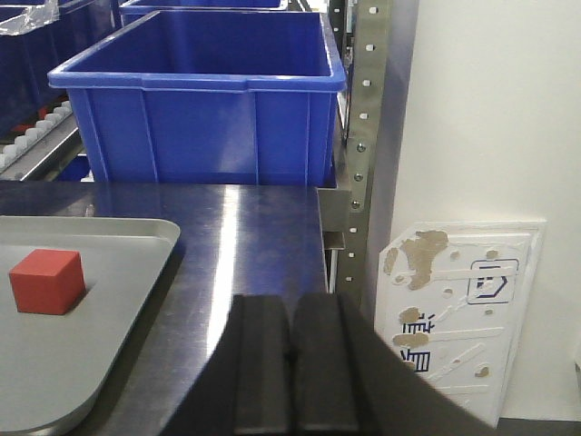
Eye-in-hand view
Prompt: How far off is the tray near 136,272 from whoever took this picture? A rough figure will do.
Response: The depth is 39cm.

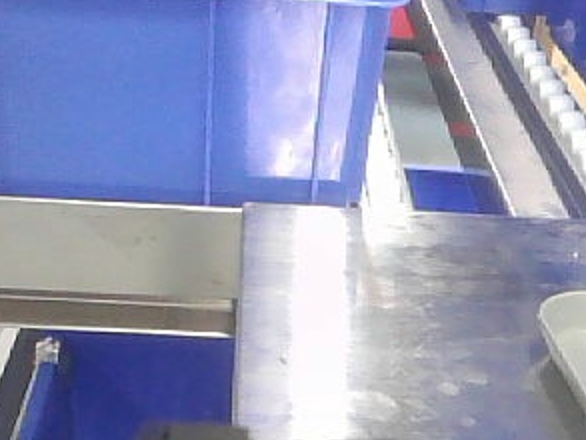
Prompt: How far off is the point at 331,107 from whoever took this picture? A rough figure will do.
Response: The depth is 58cm.

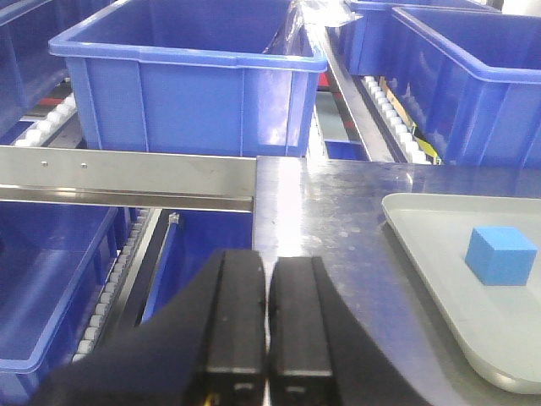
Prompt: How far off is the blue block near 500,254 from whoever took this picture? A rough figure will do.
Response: The depth is 32cm.

